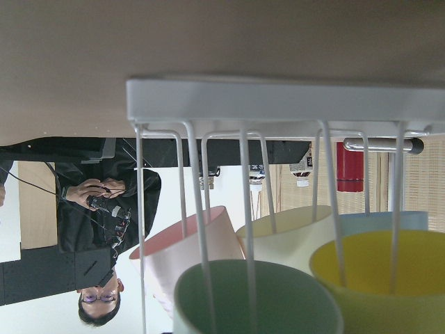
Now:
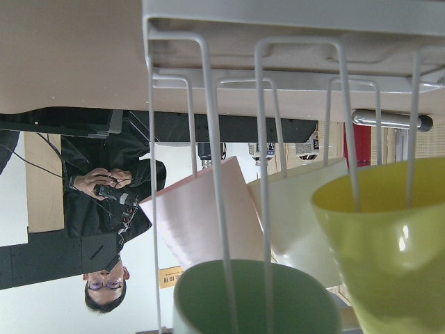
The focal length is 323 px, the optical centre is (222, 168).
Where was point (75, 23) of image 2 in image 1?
[64, 99]
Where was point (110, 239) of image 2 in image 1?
[104, 254]
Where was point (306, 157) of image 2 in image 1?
[300, 174]
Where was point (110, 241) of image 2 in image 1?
[104, 257]
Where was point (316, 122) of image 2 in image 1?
[309, 142]
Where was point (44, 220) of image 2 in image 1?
[37, 236]
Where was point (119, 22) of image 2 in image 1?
[107, 98]
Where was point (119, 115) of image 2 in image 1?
[112, 143]
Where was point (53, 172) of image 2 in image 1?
[47, 190]
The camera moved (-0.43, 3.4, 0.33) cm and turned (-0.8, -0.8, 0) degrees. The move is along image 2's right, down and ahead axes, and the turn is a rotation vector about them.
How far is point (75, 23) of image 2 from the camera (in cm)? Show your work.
In image 1: (64, 99)
Lens distortion: small
Without the rotation = (64, 99) rotated by (0.8, 0.8, 0) degrees = (69, 95)
Shift in y = 95 − 23 = 72 px
Pixels from centre = 95 − 168 = -73 px
Depth = (focal length × move down − pixels from centre × move ahead) ÷ shift = (323 × 3.4 − (-73) × 0.33) ÷ 72 = (1098.2 − (-24.09)) ÷ 72 = 1122.29 ÷ 72 = 15.6 cm
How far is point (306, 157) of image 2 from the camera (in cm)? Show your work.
In image 1: (300, 174)
Lens distortion: small
Without the rotation = (300, 174) rotated by (0.8, 0.8, 0) degrees = (305, 170)
Shift in y = 170 − 157 = 13 px
Pixels from centre = 170 − 168 = 2 px
Depth = (focal length × move down − pixels from centre × move ahead) ÷ shift = (323 × 3.4 − 2 × 0.33) ÷ 13 = (1098.2 − 0.66) ÷ 13 = 1097.54 ÷ 13 = 84.4 cm
